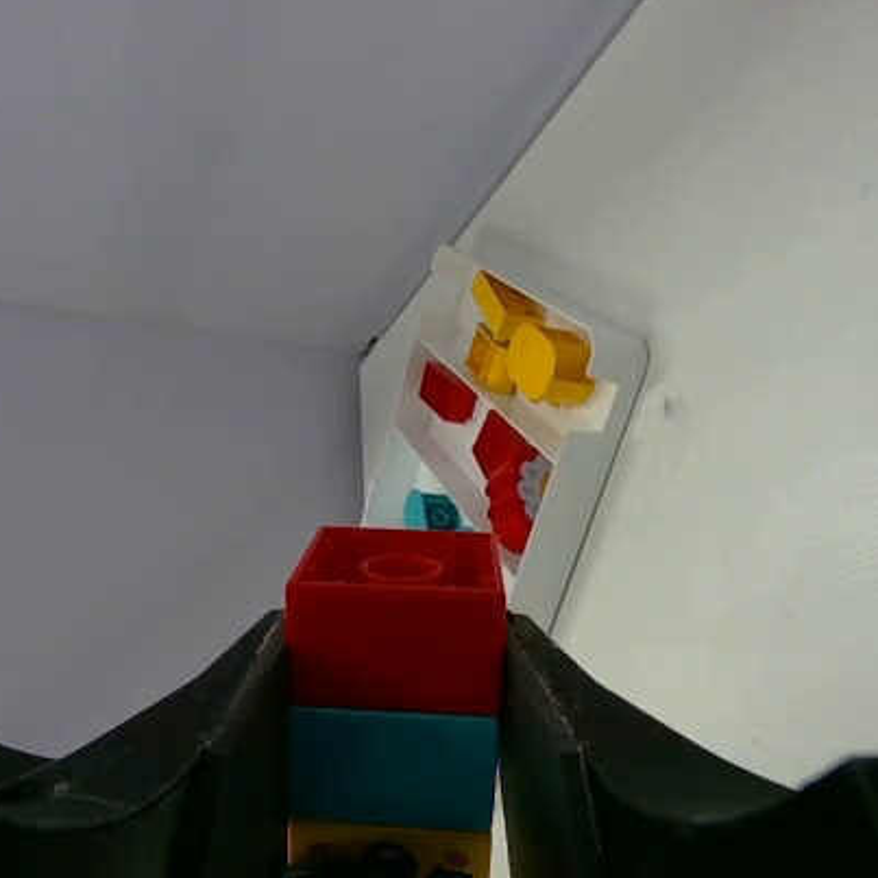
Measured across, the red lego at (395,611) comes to 3.2 cm.
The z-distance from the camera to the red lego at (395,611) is 12.4 cm.
